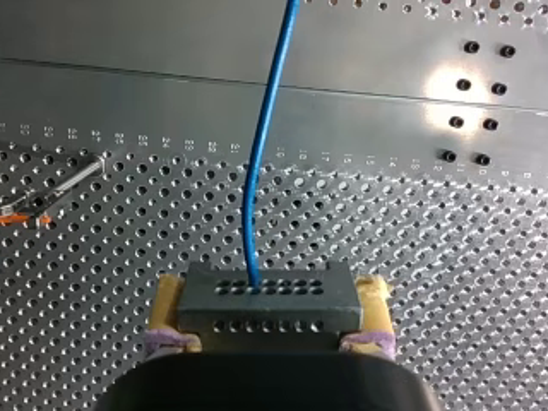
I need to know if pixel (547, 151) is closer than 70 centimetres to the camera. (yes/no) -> yes
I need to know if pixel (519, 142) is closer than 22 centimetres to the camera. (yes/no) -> no
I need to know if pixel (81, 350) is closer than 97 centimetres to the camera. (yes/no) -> yes
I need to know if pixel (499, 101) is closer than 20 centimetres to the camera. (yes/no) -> no
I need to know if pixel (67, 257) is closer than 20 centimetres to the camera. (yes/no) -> no
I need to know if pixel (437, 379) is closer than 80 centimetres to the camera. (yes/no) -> yes
